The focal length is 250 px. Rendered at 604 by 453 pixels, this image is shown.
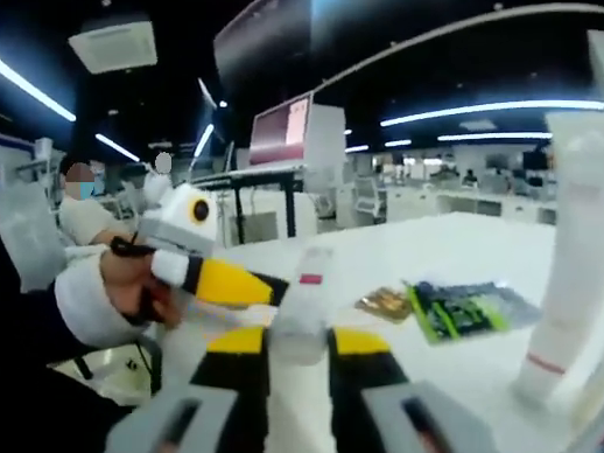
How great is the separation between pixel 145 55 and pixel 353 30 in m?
2.477

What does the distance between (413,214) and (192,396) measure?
296.9cm

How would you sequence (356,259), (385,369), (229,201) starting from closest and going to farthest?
(385,369) → (356,259) → (229,201)

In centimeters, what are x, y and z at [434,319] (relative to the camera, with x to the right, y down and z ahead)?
(14.4, 10.1, 22.4)

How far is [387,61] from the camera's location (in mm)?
2889

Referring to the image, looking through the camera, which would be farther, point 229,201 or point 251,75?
point 229,201

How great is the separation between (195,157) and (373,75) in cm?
423.8

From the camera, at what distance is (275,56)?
670 millimetres

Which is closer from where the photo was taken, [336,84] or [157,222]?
[157,222]

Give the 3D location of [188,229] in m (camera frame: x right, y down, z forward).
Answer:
(-0.116, 0.003, 0.231)

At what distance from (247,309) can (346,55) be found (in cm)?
366.4

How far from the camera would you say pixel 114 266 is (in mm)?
188

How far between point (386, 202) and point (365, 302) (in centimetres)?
300.1

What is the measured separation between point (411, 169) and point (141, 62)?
521.1 centimetres

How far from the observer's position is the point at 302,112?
2.333ft

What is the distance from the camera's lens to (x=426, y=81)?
319.6 centimetres

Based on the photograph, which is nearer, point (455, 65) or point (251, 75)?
point (251, 75)

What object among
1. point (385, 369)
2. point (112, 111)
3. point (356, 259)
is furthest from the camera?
point (112, 111)

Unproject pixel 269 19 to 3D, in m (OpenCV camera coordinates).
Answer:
(-0.106, -0.701, 0.603)

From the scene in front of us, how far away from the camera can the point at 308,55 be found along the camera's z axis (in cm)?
59.3

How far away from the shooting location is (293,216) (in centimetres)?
93.0

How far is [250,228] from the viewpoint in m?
1.847

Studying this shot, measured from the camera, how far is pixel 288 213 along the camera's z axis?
3.038ft
